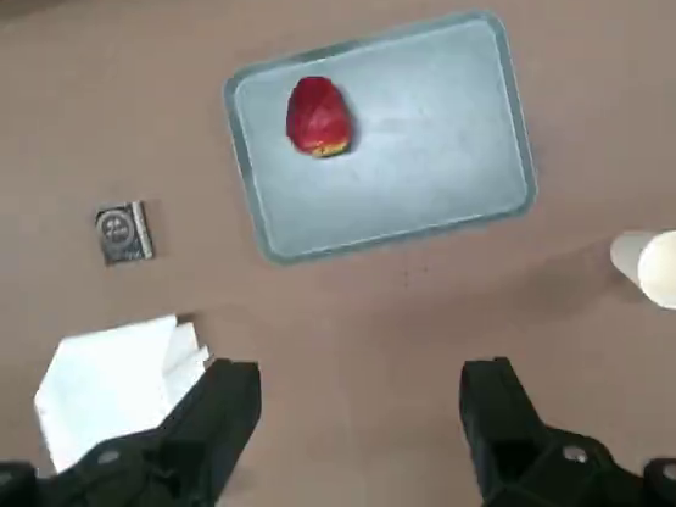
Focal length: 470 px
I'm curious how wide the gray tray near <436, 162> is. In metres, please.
Something like 0.25 m.

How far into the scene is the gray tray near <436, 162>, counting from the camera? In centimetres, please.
58 cm, roughly.

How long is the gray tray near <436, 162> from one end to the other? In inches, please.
14 in, roughly.

